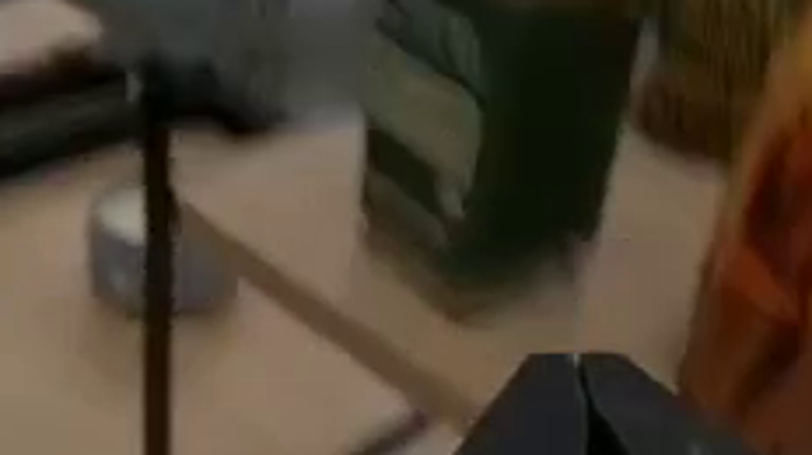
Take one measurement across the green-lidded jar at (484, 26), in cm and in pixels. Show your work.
Physical span ≈ 5.2 cm
Edges: (382, 7), (636, 56)
Apparent span = √((636 - 382)² + (56 - 7)²) = 259 px
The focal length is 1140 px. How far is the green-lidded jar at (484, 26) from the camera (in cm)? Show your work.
Distance = focal length × physical span / apparent span = 1140 × 5.2 / 259 = 22.9 cm
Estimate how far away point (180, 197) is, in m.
0.271
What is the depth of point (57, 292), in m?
0.464
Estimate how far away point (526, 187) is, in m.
0.231
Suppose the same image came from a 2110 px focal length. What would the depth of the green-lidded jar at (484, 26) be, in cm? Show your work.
Distance = focal length × physical span / apparent span = 2110 × 5.2 / 259 = 42.4 cm
